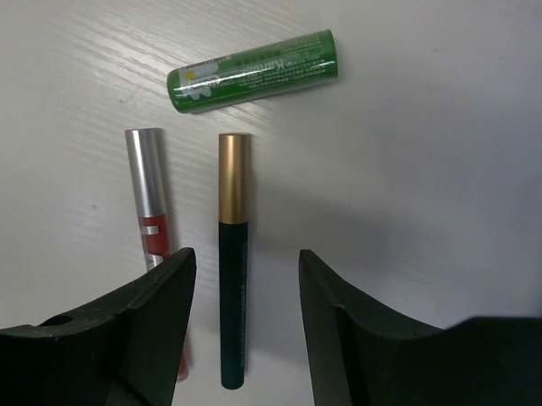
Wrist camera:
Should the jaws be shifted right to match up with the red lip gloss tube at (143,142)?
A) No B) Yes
A
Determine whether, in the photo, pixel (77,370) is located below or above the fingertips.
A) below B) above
A
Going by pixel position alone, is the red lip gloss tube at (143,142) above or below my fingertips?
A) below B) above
B
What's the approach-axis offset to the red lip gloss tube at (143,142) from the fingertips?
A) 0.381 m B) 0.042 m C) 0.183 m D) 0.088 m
B
